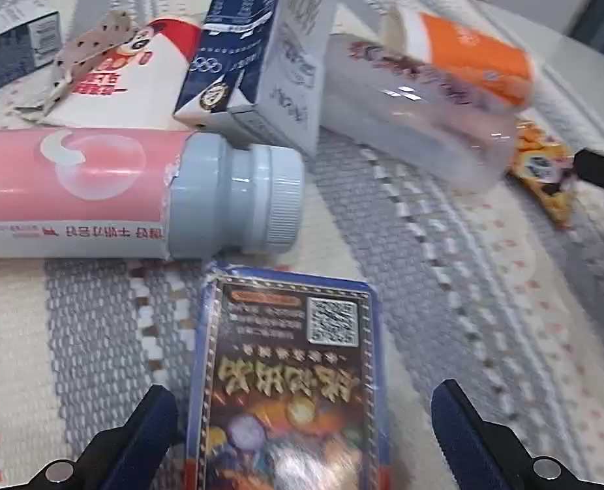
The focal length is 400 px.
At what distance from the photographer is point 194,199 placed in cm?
11.9

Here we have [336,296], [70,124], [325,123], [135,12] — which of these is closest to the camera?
[336,296]

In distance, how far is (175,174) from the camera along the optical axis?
0.117 metres

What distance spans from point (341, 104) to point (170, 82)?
3.22 inches

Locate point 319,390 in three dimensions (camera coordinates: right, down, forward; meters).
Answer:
(0.005, 0.041, 0.108)

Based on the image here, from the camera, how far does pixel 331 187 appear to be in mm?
185

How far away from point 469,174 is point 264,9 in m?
0.128

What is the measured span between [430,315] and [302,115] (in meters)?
0.098

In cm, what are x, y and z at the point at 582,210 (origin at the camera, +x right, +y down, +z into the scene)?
(19.9, -3.0, 23.7)

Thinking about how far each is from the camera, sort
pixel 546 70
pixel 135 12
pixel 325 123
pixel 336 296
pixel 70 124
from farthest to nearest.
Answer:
1. pixel 546 70
2. pixel 135 12
3. pixel 325 123
4. pixel 70 124
5. pixel 336 296

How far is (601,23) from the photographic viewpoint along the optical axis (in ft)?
4.513

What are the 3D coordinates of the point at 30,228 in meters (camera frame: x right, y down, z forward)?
(-0.087, -0.007, 0.108)

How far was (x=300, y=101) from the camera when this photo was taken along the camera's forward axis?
6.25 inches

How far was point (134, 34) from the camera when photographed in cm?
16.1

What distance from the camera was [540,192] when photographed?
221mm

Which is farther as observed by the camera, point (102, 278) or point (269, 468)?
point (102, 278)

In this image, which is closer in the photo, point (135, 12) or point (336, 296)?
point (336, 296)

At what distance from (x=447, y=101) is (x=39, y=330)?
19.7 centimetres

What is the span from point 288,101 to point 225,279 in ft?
0.244

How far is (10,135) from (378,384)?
0.147 metres

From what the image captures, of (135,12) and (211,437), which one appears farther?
(135,12)

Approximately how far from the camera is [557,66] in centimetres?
44.4

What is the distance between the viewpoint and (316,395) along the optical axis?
10.8 centimetres
